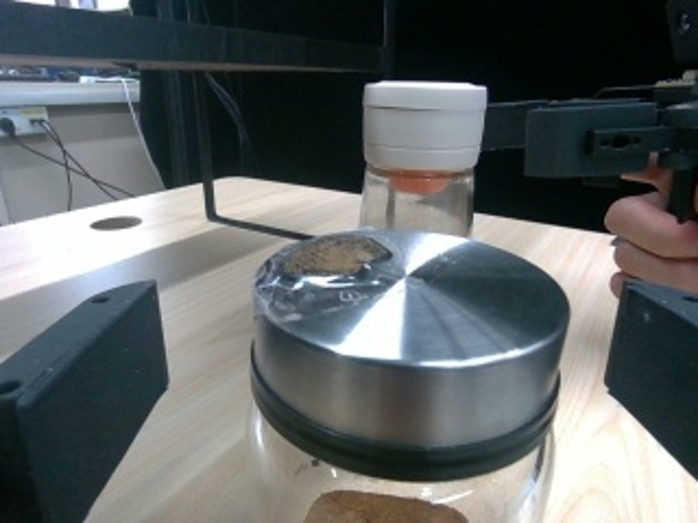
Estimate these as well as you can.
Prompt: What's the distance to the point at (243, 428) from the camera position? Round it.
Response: 8 inches

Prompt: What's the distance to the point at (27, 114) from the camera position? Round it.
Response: 57 inches

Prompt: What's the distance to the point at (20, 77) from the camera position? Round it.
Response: 62 inches

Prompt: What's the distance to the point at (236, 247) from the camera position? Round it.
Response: 17 inches

